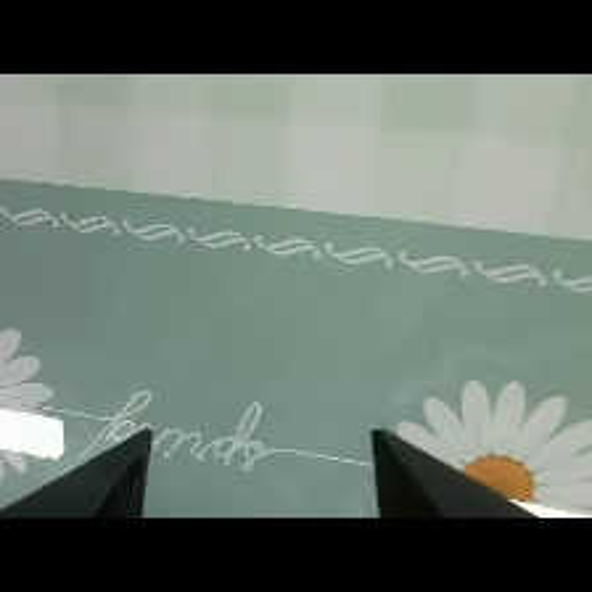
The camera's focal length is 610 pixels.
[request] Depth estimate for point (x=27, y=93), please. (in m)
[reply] Around 0.311 metres.
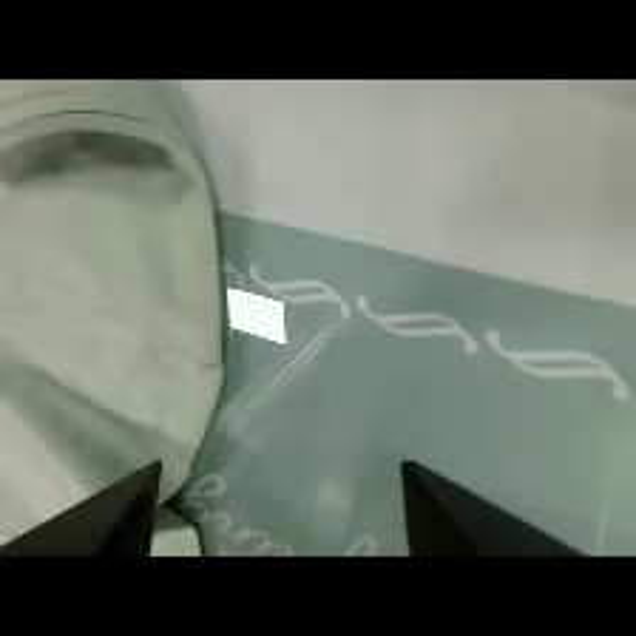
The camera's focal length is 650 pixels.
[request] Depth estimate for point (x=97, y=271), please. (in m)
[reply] Around 0.237 metres.
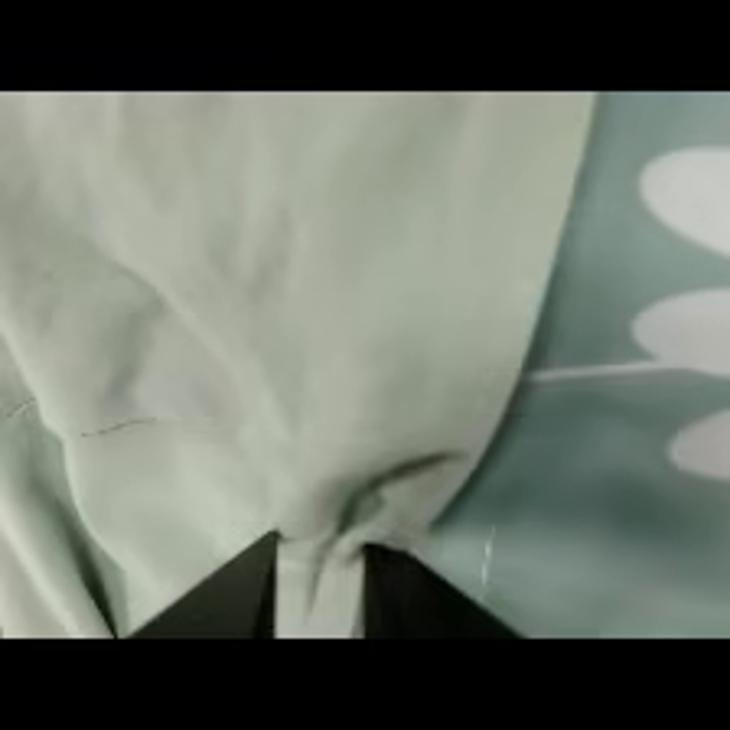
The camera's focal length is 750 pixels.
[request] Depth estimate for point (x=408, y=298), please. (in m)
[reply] Around 0.127 metres.
